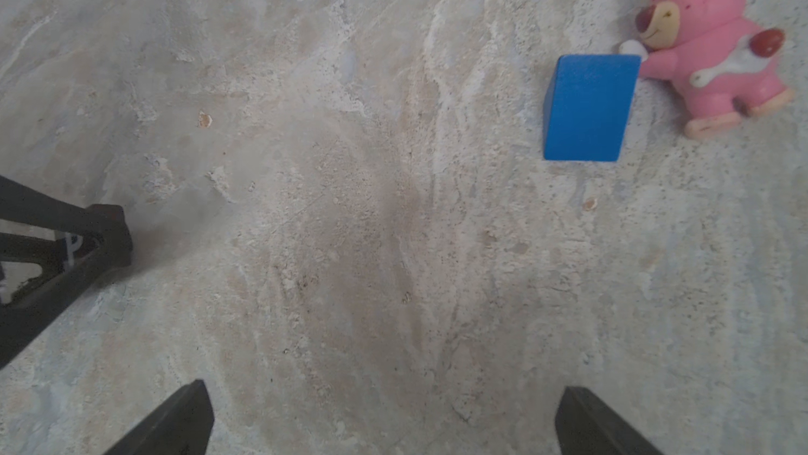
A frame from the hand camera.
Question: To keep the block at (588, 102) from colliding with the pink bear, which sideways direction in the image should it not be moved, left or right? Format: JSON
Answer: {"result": "right"}

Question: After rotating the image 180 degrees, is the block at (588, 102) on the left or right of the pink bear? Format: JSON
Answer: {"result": "right"}

